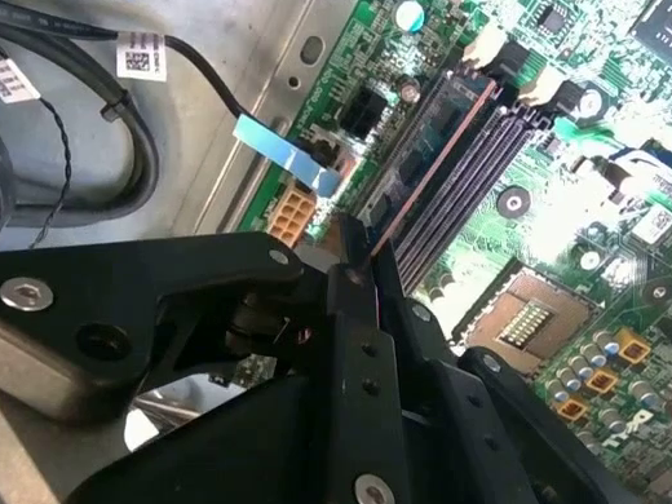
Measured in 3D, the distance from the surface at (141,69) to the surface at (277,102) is 4.5 centimeters.
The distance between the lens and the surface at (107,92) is 16.3 centimeters.
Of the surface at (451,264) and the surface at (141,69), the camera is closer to the surface at (141,69).
